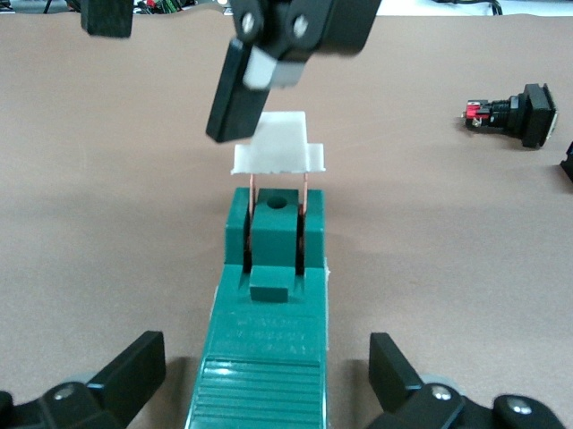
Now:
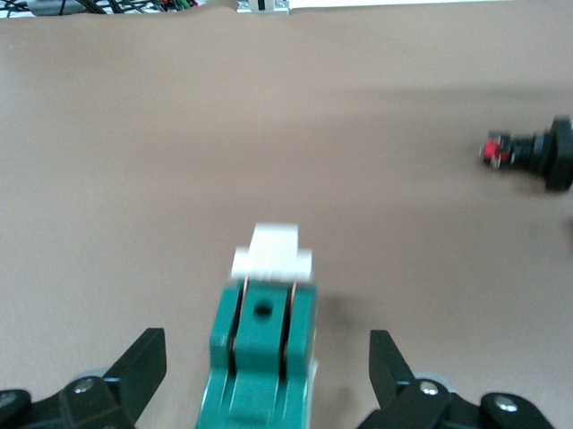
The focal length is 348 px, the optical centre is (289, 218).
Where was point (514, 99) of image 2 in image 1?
[486, 82]
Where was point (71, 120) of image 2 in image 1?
[58, 92]
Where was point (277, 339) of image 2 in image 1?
[294, 224]
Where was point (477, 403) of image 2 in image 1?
on the gripper
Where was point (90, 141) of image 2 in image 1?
[80, 109]
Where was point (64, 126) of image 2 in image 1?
[51, 97]
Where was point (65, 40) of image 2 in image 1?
[50, 32]
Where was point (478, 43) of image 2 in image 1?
[448, 43]
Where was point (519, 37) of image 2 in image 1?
[484, 40]
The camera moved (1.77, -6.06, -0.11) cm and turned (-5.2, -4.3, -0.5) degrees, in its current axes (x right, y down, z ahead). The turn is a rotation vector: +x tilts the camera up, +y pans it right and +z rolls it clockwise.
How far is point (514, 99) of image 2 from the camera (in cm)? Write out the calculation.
Match in image 1: (486, 82)
Lens distortion: small
Corrected for the turn = (486, 82) rotated by (5.2, 4.3, 0.5) degrees = (533, 38)
Shift in y = 38 - 99 = -61 px
Pixels from centre = 38 - 218 = -180 px
Depth = (focal length * move down - pixels from centre * move ahead) / shift = (348 * (-6.06) - (-180) * (-0.11)) / (-61) = (-2108.88 - 19.8) / (-61) = -2128.68 / (-61) = 34.9 cm
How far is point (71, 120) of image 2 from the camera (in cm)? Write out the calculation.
Match in image 1: (58, 92)
Lens distortion: small
Corrected for the turn = (58, 92) rotated by (5.2, 4.3, 0.5) degrees = (87, 60)
Shift in y = 60 - 120 = -60 px
Pixels from centre = 60 - 218 = -158 px
Depth = (focal length * move down - pixels from centre * move ahead) / shift = (348 * (-6.06) - (-158) * (-0.11)) / (-60) = (-2108.88 - 17.38) / (-60) = -2126.26 / (-60) = 35.4 cm
